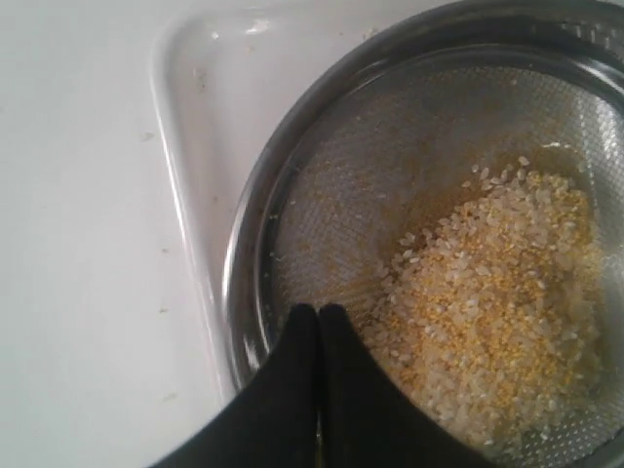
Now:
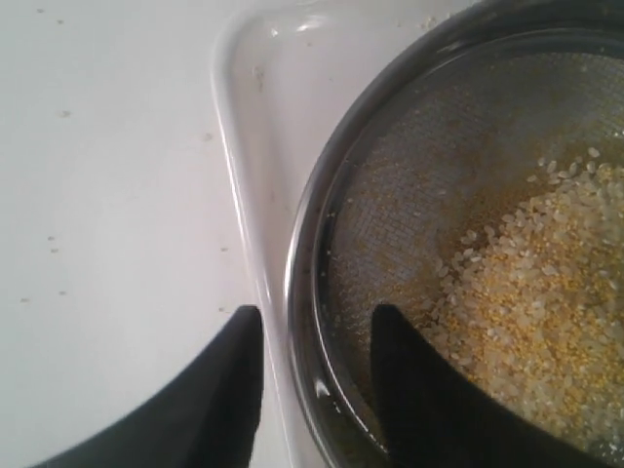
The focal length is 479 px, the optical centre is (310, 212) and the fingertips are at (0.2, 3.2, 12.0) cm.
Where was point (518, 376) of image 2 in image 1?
[454, 371]
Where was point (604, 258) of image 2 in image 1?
[533, 260]
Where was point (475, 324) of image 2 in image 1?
[413, 322]
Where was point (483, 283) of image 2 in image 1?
[421, 282]
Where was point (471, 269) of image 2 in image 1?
[410, 270]
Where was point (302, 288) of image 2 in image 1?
[242, 288]
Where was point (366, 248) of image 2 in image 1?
[309, 249]
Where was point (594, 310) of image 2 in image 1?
[523, 308]
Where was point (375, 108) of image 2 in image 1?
[317, 113]
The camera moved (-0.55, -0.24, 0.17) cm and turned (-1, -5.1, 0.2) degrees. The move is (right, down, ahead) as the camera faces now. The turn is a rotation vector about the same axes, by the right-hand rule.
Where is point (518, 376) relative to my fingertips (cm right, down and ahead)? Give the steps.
In image 1: (454, 371)
Lens distortion: small, but the point shifts too little to triangulate reliably
Depth ≈ 18.5 cm
Right of the camera = (x - centre x) * depth / focal length = (518 - 310) * 18.5 / 479 = 8.0 cm
Down from the camera = (y - centre y) * depth / focal length = (376 - 212) * 18.5 / 479 = 6.3 cm
Offset = (right, down, depth) - fingertips = (8.0, 6.3, 18.5) - (0.2, 3.2, 12.0) = (7.8, 3.1, 6.5) cm
If I closed now, would that point be between the fingertips? no
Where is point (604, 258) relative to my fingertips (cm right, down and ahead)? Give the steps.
In image 1: (533, 260)
Lens distortion: small
With the camera's turn undone = (533, 260) rotated by (1, 5.1, -0.2) degrees = (587, 253)
Parallax in x = 587 - 604 = -17 px
Pixels from centre = 587 - 310 = 277 px
Depth = (focal length * move right - pixels from centre * move ahead) / parallax = (479 * (-0.55) - 277 * 0.17) / (-17) = (-263.45 - 47.09) / (-17) = -310.54 / (-17) = 18.3 cm
Right of the camera ≈ 11.1 cm
Down from the camera ≈ 1.8 cm
Offset = (right, down, depth) - fingertips = (11.1, 1.8, 18.3) - (0.2, 3.2, 12.0) = (10.9, -1.4, 6.3) cm
If I closed now, would that point be between the fingertips? no
